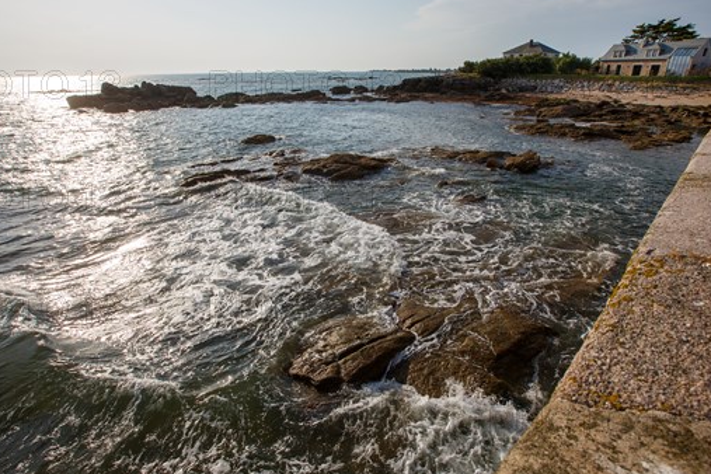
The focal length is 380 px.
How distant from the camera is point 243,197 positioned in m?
13.8

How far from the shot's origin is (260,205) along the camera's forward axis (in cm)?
1288

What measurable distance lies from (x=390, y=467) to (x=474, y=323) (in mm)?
2832

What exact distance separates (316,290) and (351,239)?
102 inches

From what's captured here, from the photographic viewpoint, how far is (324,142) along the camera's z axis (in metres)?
24.5

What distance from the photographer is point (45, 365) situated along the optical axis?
18.6 feet

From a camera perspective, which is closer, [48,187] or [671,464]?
[671,464]

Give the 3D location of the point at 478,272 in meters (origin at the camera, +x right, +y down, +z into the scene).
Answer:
(2.53, 0.73, 7.93)

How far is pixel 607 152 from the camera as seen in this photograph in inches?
784

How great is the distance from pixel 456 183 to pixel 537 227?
15.7 feet

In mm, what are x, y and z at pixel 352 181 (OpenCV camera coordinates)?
(-129, -2247, 15477)

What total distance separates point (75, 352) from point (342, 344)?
425cm

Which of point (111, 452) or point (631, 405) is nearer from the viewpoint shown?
point (631, 405)

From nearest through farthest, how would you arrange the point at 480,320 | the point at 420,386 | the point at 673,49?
the point at 420,386, the point at 480,320, the point at 673,49

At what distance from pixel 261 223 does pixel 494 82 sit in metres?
64.8

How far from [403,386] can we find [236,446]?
2.20m

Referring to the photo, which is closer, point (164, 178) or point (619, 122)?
point (164, 178)

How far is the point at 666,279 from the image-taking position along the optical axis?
324cm

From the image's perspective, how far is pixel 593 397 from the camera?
220cm

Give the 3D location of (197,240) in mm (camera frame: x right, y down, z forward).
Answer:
(-4215, 91, 10047)

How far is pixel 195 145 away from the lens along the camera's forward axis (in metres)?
24.3

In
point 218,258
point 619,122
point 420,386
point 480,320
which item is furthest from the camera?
point 619,122

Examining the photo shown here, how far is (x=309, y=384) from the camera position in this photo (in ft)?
17.2
